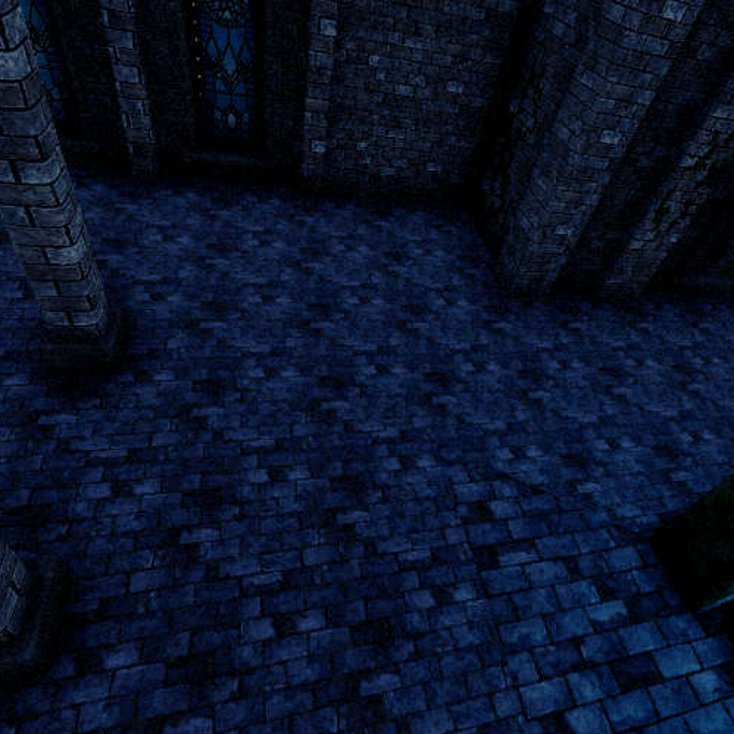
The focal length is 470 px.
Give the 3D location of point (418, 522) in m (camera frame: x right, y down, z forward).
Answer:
(0.58, 1.68, 5.13)

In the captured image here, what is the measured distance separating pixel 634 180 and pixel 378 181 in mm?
4868

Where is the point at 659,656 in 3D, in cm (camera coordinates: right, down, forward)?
(291, 286, 454)

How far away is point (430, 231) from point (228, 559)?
7.14 m

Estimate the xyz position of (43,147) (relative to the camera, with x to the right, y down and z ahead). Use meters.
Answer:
(-2.66, -1.82, 4.06)

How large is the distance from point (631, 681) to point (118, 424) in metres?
5.84

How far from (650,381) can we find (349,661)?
6.16 m

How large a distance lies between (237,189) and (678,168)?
25.5 feet

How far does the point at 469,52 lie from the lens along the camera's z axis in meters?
8.14

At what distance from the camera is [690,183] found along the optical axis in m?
7.04

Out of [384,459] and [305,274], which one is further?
[305,274]

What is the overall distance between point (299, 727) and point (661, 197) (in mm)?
8363

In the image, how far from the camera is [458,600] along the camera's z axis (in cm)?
464

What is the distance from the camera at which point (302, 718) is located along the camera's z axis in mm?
3887

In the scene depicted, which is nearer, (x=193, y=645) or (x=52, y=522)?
(x=193, y=645)

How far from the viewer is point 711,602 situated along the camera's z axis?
4625 millimetres

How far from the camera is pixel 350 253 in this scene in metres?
8.44

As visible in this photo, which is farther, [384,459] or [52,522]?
[384,459]

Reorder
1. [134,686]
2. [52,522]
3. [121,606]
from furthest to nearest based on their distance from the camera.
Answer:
[52,522] → [121,606] → [134,686]

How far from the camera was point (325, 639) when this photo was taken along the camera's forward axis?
428cm

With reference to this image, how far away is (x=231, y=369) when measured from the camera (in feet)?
20.4

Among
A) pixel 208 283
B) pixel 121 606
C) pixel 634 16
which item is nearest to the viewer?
pixel 121 606

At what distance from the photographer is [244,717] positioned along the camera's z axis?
385cm
